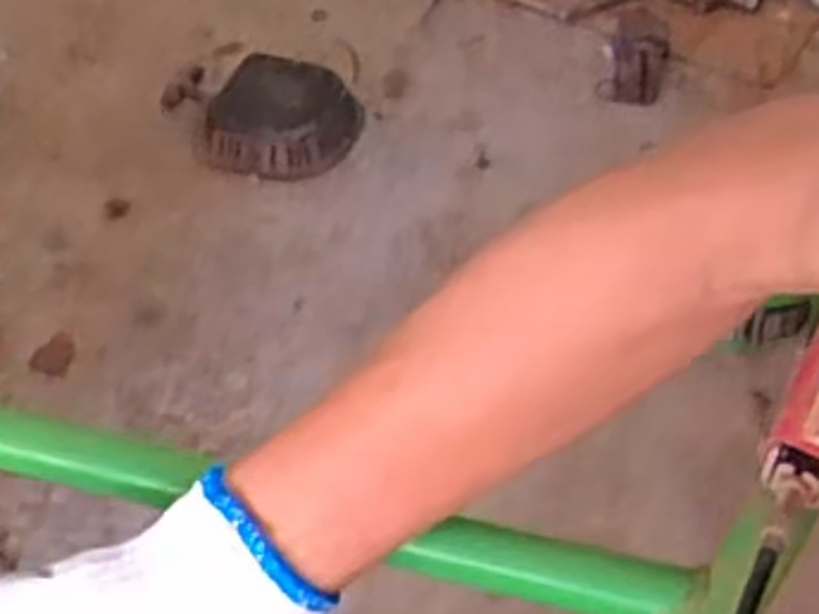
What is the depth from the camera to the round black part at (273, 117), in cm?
146.0
